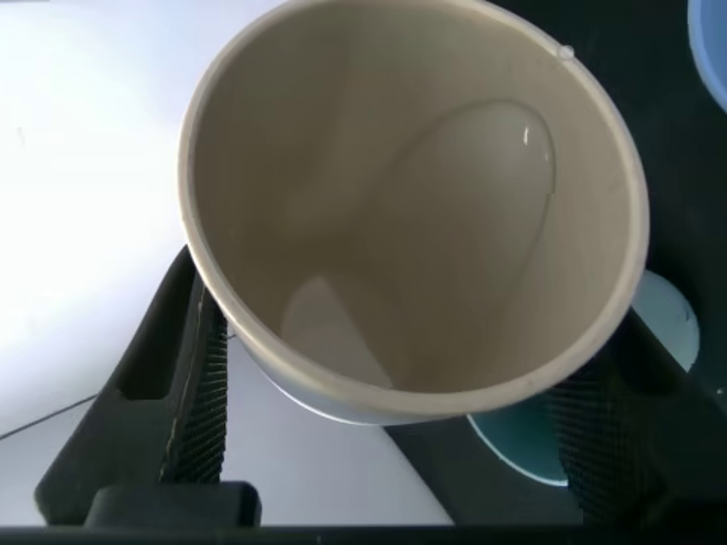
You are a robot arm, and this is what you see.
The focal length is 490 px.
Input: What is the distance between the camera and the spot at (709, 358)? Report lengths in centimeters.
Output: ~24.3 cm
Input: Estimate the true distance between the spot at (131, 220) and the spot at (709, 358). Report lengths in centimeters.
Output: ~37.4 cm
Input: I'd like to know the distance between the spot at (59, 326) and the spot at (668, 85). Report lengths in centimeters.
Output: ~45.5 cm
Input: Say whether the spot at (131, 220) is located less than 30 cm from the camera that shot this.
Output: No
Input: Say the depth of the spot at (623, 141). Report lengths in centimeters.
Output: ~8.4 cm
